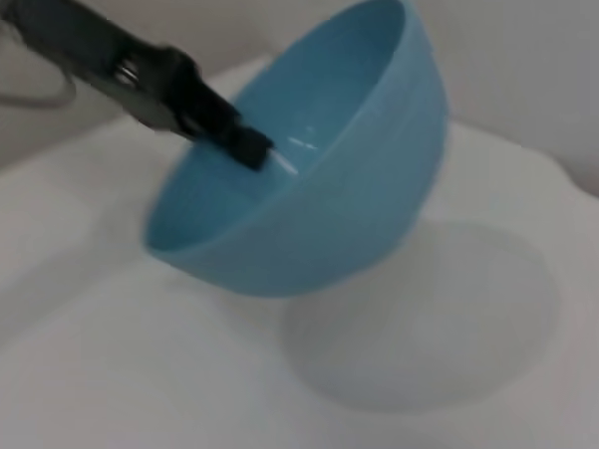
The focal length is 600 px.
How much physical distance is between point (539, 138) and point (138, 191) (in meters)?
0.339

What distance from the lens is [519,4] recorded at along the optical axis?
0.402 metres

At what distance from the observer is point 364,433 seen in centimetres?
30.5

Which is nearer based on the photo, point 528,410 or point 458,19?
point 528,410

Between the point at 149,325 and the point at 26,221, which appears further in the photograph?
the point at 26,221

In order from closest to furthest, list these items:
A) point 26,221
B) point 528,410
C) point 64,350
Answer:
point 528,410 < point 64,350 < point 26,221

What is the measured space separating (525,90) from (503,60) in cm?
2.7

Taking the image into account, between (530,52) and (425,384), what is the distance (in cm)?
24.2

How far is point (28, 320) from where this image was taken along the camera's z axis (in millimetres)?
430

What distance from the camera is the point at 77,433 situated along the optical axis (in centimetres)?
34.0

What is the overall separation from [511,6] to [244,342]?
284 millimetres

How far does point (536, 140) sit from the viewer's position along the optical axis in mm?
456

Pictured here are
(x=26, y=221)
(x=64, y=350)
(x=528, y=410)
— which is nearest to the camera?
(x=528, y=410)

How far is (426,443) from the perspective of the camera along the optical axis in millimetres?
294

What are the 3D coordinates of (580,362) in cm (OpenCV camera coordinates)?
(14.6, 7.2, 31.4)

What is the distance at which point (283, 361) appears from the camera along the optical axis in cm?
35.3

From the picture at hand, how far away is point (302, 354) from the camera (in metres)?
0.355

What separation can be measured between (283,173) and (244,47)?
42.3 cm

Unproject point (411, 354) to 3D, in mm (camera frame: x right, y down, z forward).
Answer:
(63, 74, 340)

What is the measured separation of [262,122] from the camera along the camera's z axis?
390mm

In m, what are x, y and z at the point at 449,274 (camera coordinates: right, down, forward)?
(0.096, 0.032, 0.385)

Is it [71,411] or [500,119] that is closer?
[71,411]

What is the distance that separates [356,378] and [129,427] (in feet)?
0.422
